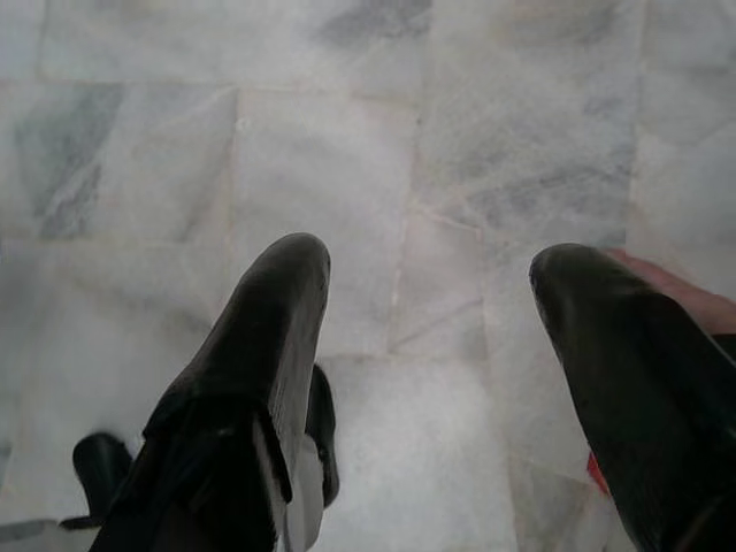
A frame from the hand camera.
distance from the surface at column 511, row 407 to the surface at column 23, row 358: 71.6 cm.
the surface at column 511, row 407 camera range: 65.5 cm.
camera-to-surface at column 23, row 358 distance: 68.0 cm.
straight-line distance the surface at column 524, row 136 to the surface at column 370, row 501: 57.5 cm.
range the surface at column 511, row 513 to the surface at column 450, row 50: 67.6 cm.
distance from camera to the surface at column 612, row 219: 68.0 cm.
